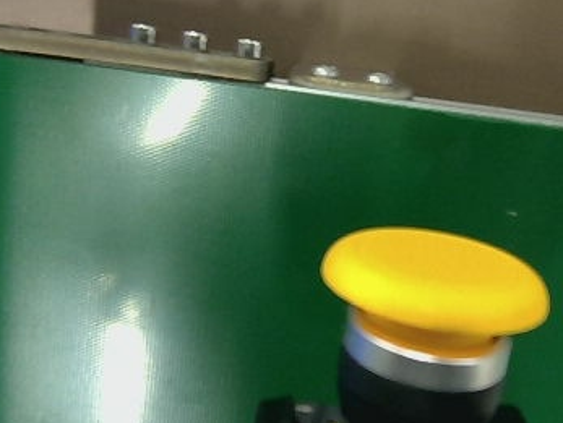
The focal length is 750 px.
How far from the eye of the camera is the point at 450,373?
0.130m

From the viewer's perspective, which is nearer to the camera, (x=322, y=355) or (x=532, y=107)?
(x=322, y=355)

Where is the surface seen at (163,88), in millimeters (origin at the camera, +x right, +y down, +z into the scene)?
(-31, -32, 200)

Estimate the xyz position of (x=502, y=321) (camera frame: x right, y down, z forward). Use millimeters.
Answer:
(39, 20, 132)

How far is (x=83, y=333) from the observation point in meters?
0.219

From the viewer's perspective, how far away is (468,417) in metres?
0.132

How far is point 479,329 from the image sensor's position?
0.131 meters

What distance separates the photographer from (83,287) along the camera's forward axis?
0.707 ft

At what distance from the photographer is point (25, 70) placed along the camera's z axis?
202mm

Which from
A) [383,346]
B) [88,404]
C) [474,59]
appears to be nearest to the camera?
[383,346]

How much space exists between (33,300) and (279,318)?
0.226ft

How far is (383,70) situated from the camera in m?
0.262

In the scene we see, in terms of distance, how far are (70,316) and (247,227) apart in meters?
0.056

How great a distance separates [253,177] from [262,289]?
0.032 meters

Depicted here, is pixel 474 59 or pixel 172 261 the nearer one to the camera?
pixel 172 261

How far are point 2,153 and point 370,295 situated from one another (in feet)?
0.392

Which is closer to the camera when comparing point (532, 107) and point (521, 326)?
point (521, 326)

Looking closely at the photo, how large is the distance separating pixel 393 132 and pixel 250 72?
0.041 m

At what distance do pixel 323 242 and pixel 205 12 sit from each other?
0.337 ft

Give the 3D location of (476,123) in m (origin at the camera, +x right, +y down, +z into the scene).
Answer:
(0.052, -0.023, 0.196)

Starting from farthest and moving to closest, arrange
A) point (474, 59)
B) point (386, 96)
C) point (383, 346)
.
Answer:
point (474, 59) > point (386, 96) > point (383, 346)

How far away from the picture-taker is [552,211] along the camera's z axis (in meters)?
0.200

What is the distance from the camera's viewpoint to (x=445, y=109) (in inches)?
7.72
